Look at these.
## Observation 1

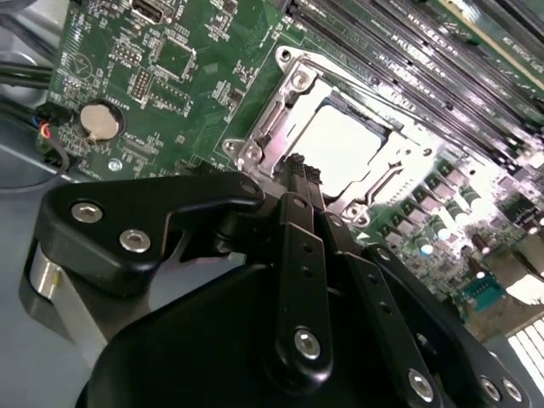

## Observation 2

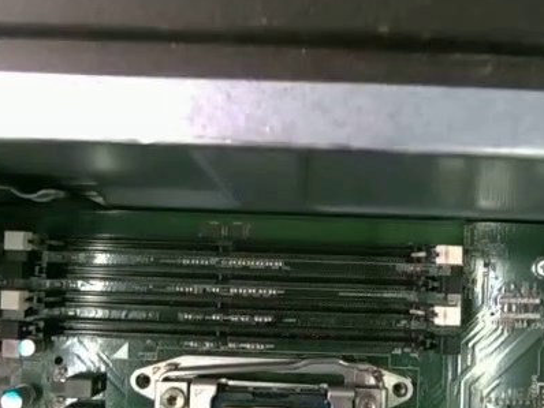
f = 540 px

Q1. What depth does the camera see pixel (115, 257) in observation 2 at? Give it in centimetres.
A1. 20.1 cm

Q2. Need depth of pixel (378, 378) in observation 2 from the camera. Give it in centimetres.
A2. 18.9 cm

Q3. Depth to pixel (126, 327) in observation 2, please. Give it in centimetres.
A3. 19.8 cm

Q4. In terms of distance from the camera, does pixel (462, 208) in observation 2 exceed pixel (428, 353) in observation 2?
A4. no

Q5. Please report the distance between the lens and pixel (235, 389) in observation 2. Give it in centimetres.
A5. 19.1 cm

